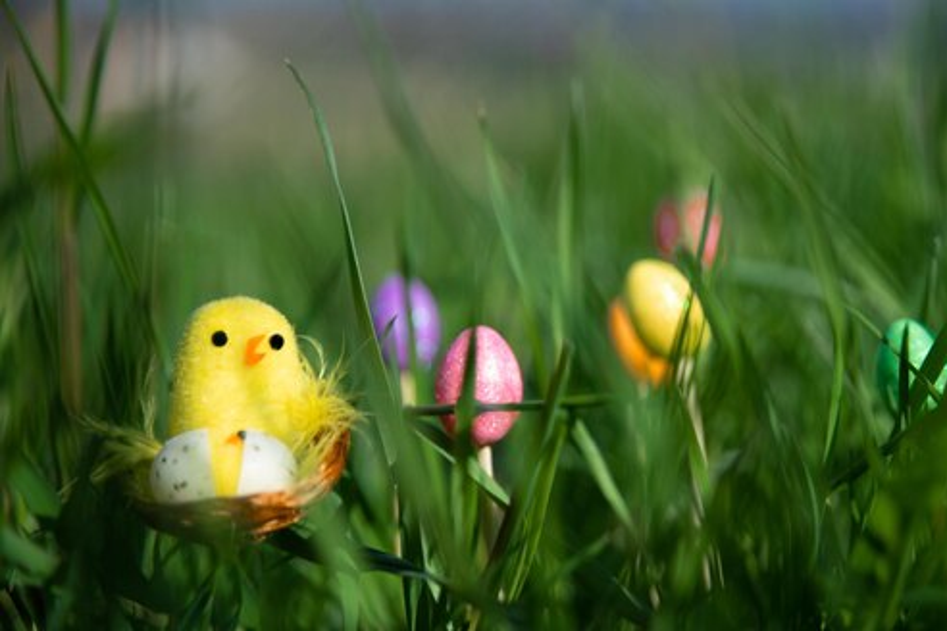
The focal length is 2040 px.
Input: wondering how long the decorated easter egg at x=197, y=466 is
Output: 3.0 cm
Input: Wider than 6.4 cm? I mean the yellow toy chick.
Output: no
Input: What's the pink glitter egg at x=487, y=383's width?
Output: 2.1 cm
